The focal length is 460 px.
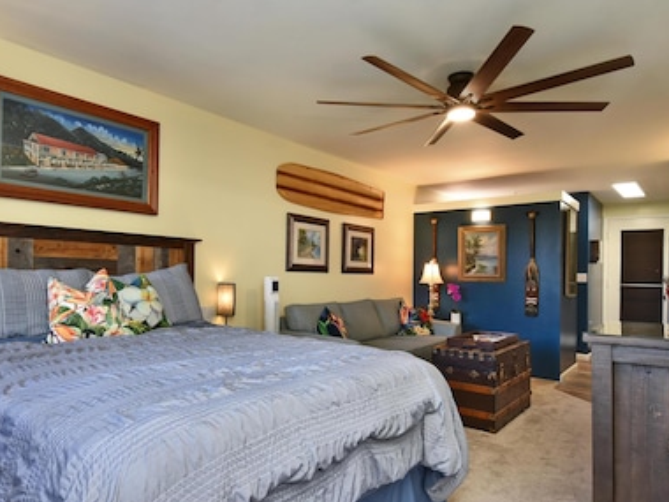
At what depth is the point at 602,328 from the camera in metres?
2.17

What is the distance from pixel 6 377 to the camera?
1648 millimetres

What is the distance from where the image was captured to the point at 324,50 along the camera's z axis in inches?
117

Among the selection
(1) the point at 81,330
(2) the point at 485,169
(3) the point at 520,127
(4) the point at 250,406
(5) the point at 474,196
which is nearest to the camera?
(4) the point at 250,406

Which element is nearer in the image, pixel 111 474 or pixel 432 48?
pixel 111 474

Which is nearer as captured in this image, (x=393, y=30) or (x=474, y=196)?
(x=393, y=30)

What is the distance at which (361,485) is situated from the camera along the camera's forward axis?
1.62 metres

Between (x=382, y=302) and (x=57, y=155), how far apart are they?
3.65 meters

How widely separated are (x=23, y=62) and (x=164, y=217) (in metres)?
1.32

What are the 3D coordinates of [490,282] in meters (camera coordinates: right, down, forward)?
(2.06, 0.45, 6.25)

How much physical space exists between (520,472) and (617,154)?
3749 mm

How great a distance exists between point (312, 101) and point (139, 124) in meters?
1.34

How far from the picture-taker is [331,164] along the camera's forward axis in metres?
5.49

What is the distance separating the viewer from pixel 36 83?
3017 mm

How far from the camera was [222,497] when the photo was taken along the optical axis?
1.12 meters

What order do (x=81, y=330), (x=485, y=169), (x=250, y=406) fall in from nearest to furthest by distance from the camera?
(x=250, y=406), (x=81, y=330), (x=485, y=169)

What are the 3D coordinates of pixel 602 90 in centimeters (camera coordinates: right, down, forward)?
(194, -114, 353)

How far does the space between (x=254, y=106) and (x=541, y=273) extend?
13.3ft

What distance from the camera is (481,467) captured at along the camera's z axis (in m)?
2.91

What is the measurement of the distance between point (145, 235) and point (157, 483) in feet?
9.13

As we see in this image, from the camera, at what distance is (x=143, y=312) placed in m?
2.74

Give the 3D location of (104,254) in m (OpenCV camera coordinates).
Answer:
(-1.63, 0.04, 3.25)

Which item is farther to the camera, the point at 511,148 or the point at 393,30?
the point at 511,148
